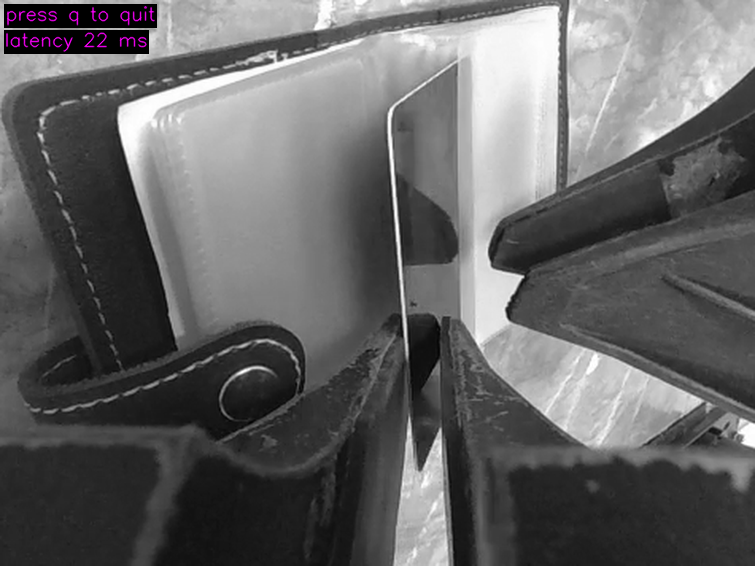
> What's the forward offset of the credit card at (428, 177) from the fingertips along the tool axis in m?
It's 0.026 metres.
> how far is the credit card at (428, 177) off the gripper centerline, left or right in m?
It's 0.007 metres left.
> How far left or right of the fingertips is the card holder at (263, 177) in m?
Looks like 0.034 metres left.
